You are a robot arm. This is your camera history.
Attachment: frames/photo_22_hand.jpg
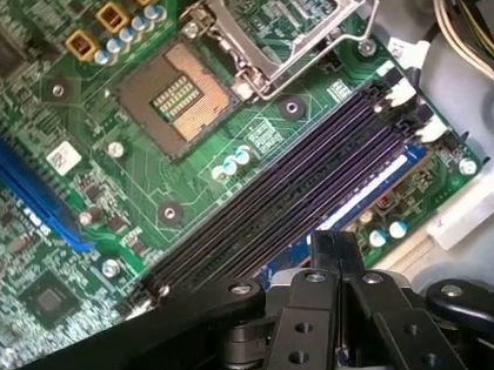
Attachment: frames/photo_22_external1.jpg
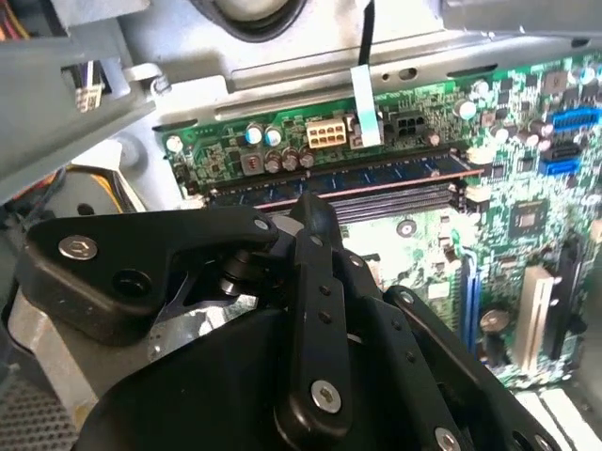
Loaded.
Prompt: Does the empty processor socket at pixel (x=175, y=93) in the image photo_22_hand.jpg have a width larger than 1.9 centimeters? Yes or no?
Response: Yes.

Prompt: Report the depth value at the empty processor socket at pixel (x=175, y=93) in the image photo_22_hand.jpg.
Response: Around 21.0 centimeters.

